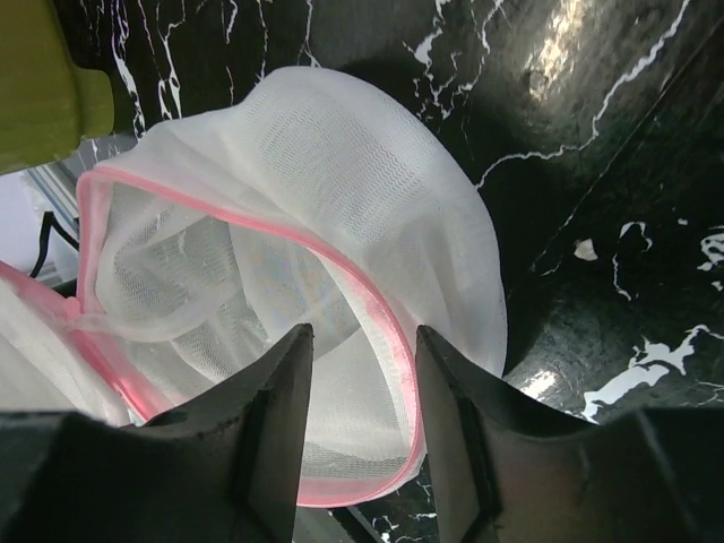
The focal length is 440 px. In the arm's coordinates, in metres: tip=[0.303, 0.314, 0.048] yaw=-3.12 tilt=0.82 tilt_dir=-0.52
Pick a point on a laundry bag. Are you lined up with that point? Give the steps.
Laundry bag: at (308, 203)
Where the gripper would land if it went straight down: (380, 321)
Error right in the picture ≈ -0.028 m
Error up in the picture ≈ 0.038 m
Picture right, in the arm's axes = (cos(yaw), sin(yaw)) = (cos(-3.12), sin(-3.12)) = (-1.000, -0.022)
Picture up, in the arm's axes = (-sin(yaw), cos(yaw)) = (0.022, -1.000)
Move = error right * picture right + error up * picture up = -0.028 * (-1.000, -0.022) + 0.038 * (0.022, -1.000) = (0.029, -0.037) m
Target = tip + move = (0.303, 0.314) + (0.029, -0.037) = (0.332, 0.277) m
Distance to move = sqrt(0.029^2 + (-0.037)^2) = 0.047 m
Lined up (within 0.02 m)? 0.047 >= 0.02, so no
